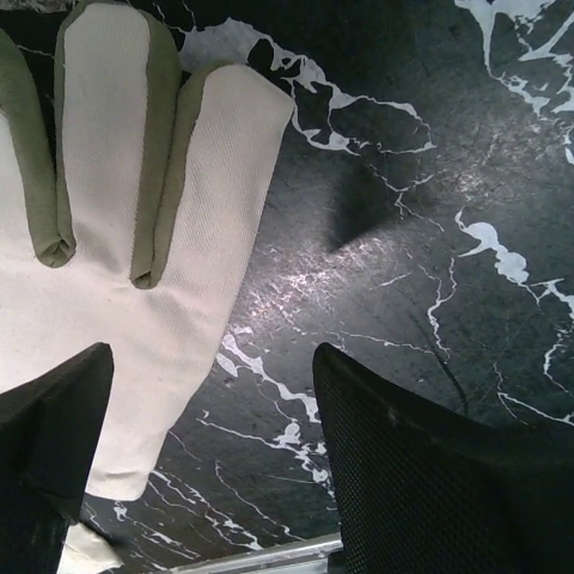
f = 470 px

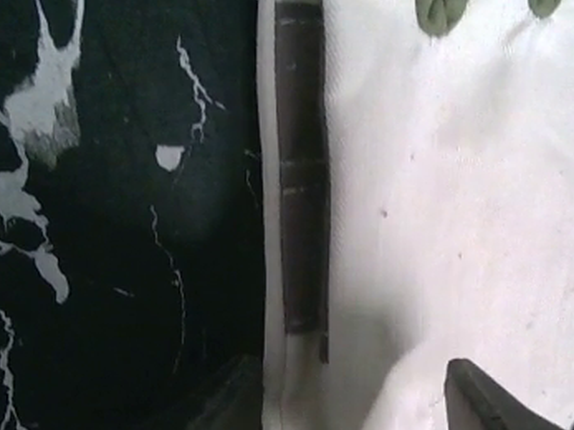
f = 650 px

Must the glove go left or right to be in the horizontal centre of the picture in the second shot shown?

left

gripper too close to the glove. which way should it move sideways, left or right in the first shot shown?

right

